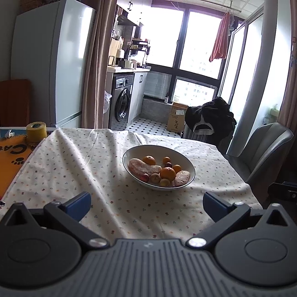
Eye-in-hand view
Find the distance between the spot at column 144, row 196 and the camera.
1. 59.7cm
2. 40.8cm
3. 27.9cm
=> 2.
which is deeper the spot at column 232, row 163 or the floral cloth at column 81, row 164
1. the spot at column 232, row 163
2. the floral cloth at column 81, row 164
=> 1.
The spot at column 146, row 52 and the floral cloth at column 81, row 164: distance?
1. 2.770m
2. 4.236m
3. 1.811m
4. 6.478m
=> 1.
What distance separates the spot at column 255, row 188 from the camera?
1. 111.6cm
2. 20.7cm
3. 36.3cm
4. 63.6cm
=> 1.
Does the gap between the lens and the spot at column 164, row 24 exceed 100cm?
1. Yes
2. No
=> 1.
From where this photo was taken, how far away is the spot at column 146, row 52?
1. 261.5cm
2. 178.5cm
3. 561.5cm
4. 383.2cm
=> 1.
